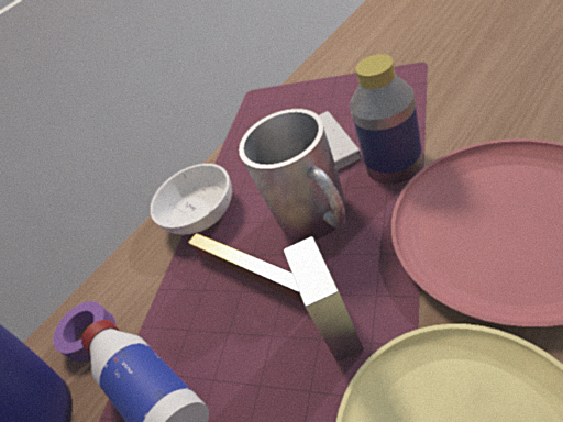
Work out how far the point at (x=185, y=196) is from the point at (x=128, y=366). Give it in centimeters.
21.9 cm
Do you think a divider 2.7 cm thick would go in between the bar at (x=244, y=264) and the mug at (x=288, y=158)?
yep
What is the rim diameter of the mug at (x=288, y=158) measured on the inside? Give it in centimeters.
6.5 cm
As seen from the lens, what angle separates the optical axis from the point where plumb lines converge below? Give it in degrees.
46°
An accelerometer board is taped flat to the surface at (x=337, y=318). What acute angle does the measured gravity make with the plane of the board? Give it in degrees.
0°
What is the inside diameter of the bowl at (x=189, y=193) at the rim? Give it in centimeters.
8.5 cm
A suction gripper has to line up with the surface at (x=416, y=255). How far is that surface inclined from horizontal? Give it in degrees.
22°
